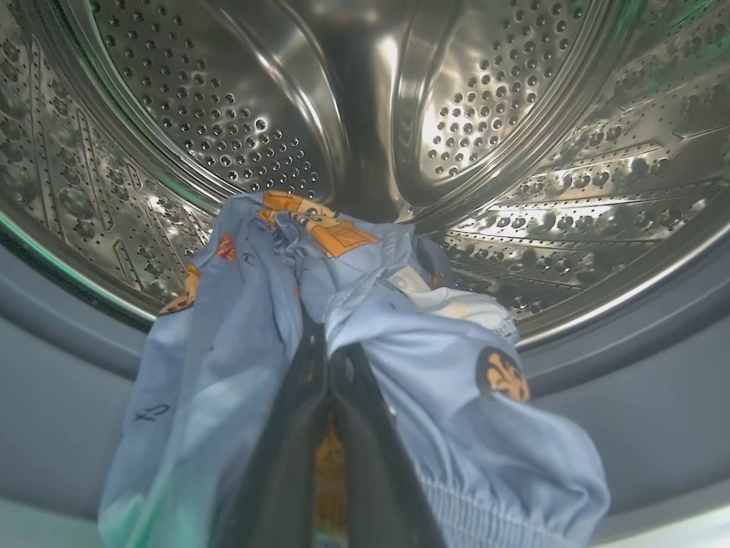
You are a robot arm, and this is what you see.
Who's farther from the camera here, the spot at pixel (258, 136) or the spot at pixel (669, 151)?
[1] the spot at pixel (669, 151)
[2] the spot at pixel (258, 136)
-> 2
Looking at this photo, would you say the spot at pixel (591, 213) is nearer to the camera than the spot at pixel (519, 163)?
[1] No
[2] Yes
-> 2
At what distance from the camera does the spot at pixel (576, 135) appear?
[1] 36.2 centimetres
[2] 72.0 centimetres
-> 1
